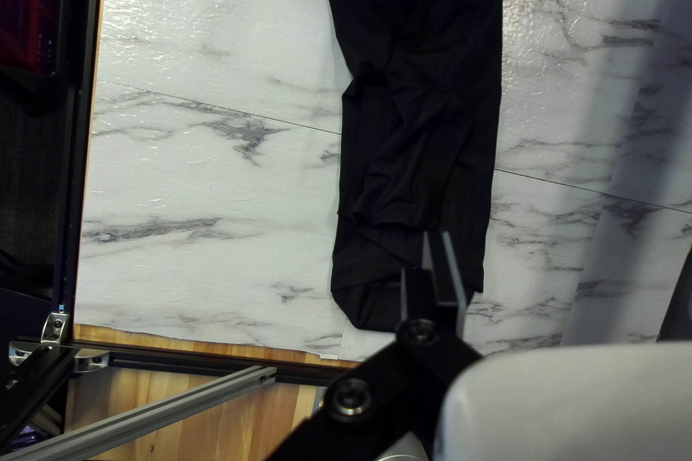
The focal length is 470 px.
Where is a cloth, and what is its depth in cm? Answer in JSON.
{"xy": [421, 45], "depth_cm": 48.6}
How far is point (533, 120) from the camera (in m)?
0.572
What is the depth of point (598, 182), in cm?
60.8
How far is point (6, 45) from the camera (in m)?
0.455
